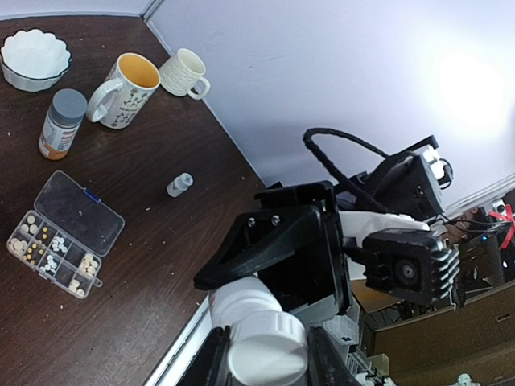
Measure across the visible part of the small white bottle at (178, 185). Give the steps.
Real span ~ 5.6 cm
Edge pixels: (169, 195), (190, 174)
Apparent span = sqrt((190 - 169)**2 + (195 - 174)**2) = 30 px
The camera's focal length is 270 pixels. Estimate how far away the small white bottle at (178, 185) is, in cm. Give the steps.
Depth = focal length * real span / apparent span = 270 * 5.6 / 30 = 50.4 cm
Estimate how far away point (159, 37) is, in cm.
69.5
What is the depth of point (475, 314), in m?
1.986
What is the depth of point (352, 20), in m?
0.550
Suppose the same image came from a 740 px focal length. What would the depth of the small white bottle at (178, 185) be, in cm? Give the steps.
Depth = focal length * real span / apparent span = 740 * 5.6 / 30 = 138.1 cm
